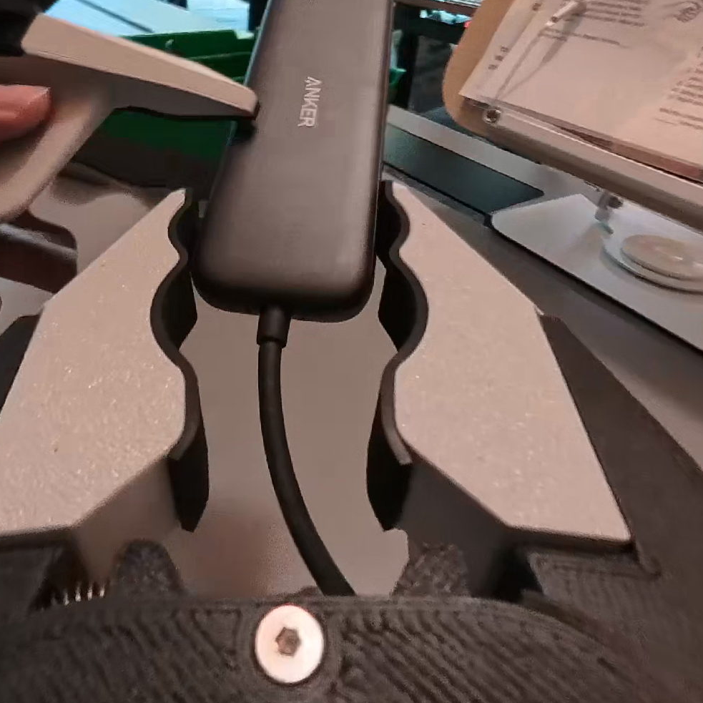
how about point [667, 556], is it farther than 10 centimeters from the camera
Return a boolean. False
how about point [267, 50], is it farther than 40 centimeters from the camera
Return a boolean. False
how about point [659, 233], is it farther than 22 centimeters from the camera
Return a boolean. True
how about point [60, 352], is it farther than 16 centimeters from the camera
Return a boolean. False
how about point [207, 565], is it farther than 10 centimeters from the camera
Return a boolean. True
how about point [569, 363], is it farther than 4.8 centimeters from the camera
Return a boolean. True
